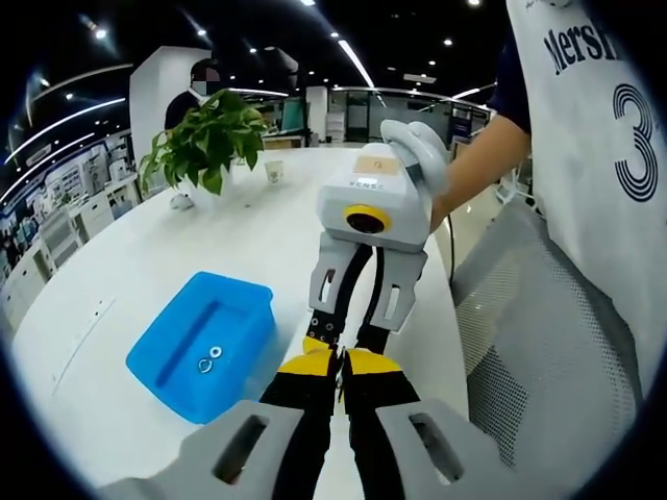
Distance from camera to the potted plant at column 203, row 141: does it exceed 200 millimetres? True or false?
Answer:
true
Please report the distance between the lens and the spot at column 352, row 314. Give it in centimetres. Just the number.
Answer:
27.3
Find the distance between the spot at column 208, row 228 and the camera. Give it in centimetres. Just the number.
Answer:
47.3
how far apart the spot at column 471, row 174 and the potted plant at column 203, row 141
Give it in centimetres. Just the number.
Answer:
51.0
